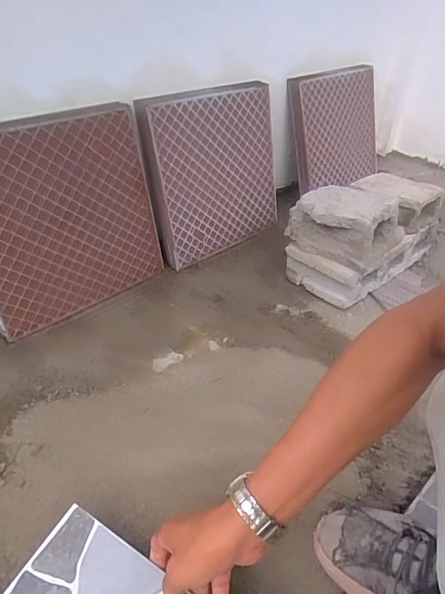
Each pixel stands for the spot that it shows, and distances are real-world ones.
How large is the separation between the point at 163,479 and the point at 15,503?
0.216 metres

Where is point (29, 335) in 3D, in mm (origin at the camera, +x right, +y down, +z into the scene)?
(-398, 79, 830)

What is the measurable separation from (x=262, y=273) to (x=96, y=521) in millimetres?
686

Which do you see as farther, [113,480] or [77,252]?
[77,252]

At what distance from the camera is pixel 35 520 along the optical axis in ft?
1.795

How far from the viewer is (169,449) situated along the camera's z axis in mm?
587

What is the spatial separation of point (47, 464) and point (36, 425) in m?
0.084

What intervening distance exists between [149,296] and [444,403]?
76.5 cm

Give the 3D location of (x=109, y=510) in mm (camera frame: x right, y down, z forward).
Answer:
(-149, 281, 530)

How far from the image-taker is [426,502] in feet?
1.840

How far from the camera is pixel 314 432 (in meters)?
0.369

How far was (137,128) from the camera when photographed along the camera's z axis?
32.68 inches

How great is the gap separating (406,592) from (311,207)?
66.8 centimetres

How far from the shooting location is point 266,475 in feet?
1.216

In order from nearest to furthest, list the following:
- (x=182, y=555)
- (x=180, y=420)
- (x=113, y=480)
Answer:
(x=182, y=555) < (x=113, y=480) < (x=180, y=420)

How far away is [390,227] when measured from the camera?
88.8cm

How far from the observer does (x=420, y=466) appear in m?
0.625

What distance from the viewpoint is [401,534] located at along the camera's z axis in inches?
18.86

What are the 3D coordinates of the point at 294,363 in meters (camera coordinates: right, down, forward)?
(0.141, 0.131, 0.789)

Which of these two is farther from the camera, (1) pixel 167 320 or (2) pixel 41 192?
(1) pixel 167 320

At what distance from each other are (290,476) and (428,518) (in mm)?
312

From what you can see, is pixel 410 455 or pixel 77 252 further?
pixel 77 252

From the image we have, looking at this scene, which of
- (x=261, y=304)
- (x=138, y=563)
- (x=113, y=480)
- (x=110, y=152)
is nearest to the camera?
(x=138, y=563)
